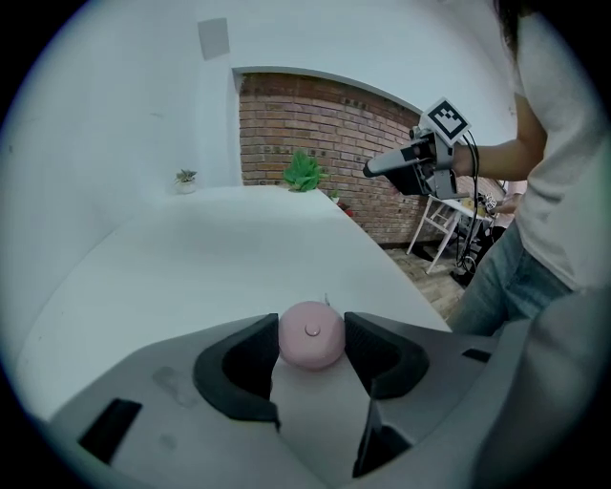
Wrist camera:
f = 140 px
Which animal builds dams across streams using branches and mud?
The beaver.
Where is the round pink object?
The round pink object is between the gripper's black-tipped jaws.
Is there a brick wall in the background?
Yes, there is.
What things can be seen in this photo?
A white table, green plants, a brick wall, a person, a gripper with a black-and-white marker, and a round pink object.
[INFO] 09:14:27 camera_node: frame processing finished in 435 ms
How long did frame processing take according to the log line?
Frame processing took 435 ms.
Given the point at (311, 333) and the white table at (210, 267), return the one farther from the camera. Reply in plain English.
The white table, by depth.
